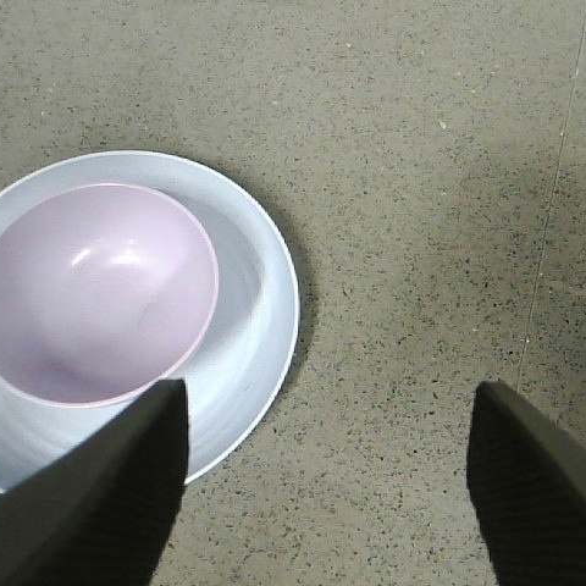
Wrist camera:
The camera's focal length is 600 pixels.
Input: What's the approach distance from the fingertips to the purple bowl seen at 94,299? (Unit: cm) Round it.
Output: Roughly 25 cm ahead of the tips.
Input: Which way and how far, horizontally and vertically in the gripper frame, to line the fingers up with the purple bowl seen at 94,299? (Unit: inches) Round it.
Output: Go 6 in to the left and 3 in down.
